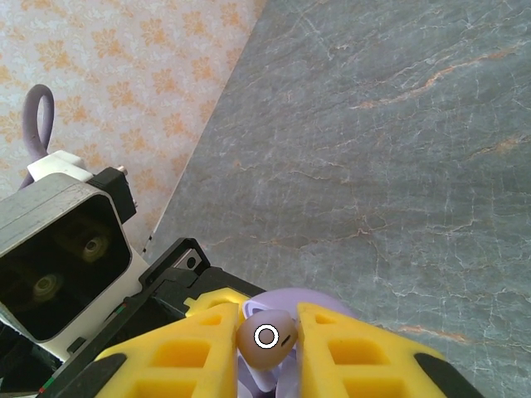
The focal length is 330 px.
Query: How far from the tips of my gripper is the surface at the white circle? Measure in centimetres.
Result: 0.9 cm
